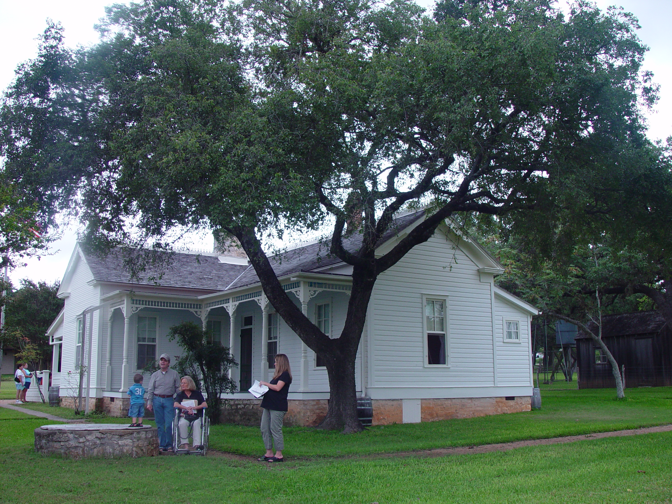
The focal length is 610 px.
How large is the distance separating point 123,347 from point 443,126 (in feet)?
46.6

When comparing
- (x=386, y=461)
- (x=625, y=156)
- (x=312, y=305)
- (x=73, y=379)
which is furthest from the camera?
(x=73, y=379)

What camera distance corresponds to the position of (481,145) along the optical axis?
465 inches

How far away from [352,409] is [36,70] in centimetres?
1007

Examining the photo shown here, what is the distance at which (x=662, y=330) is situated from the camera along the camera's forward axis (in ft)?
105

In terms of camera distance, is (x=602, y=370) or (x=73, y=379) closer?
(x=73, y=379)

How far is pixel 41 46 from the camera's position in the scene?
13.4 metres

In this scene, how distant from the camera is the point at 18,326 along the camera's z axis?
45.4m

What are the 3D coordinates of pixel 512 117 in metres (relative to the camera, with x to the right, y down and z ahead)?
(3.52, -2.68, 12.20)

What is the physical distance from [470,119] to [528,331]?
10540mm

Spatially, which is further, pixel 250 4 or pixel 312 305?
pixel 312 305

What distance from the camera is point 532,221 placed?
14516 mm

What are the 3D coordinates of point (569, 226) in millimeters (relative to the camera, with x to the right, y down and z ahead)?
(5510, -603, 14445)

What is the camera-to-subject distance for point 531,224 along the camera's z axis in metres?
14.6

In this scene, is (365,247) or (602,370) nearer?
(365,247)

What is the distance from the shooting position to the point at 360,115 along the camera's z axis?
1214 centimetres

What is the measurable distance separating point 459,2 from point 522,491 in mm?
10909

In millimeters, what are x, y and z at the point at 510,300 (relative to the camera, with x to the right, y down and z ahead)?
(5586, 1545, 19656)

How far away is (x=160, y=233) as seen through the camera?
13.8 meters

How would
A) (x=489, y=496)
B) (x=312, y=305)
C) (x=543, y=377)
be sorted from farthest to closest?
(x=543, y=377), (x=312, y=305), (x=489, y=496)

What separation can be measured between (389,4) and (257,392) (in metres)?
9.22

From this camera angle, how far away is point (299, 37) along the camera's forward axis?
13641mm

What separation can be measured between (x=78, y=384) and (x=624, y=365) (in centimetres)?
2694
